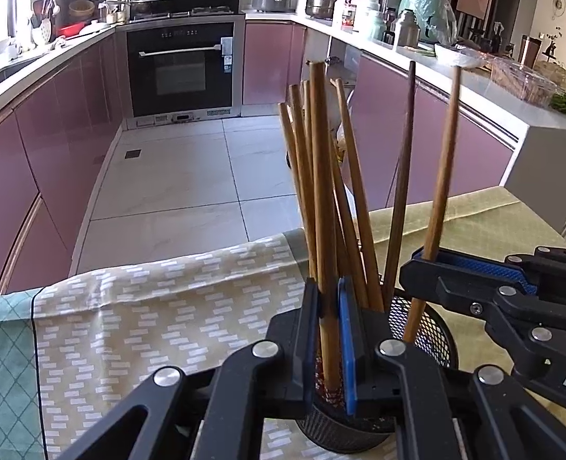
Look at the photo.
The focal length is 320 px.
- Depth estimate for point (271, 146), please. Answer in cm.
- roughly 197.9 centimeters
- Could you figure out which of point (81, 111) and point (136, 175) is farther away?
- point (136, 175)
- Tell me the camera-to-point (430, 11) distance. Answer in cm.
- roughly 114.2 centimeters
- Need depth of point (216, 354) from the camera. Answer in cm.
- roughly 24.1 centimeters
